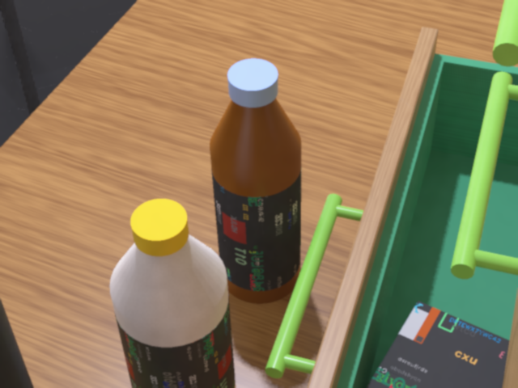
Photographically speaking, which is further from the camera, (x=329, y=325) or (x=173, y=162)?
(x=173, y=162)

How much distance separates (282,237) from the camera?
0.627 m

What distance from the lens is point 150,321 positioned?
0.511 meters

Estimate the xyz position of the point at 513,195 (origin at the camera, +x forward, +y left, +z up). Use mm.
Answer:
(720, -196, -1)

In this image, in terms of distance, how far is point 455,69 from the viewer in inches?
27.30

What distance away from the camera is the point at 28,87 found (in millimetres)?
1968

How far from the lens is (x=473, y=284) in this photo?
0.662 m

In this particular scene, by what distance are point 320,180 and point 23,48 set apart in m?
1.294

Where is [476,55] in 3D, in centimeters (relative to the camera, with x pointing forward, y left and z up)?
(86.1, -20.0, 12.8)

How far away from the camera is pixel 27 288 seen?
2.253ft

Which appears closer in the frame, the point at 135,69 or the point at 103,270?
the point at 103,270

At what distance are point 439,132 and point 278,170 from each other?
0.690ft

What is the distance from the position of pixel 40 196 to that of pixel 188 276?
0.282m

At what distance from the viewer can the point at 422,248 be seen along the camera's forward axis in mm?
685

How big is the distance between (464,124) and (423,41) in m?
0.087

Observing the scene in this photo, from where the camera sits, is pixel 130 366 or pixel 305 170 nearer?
pixel 130 366

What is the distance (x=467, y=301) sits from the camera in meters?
0.652
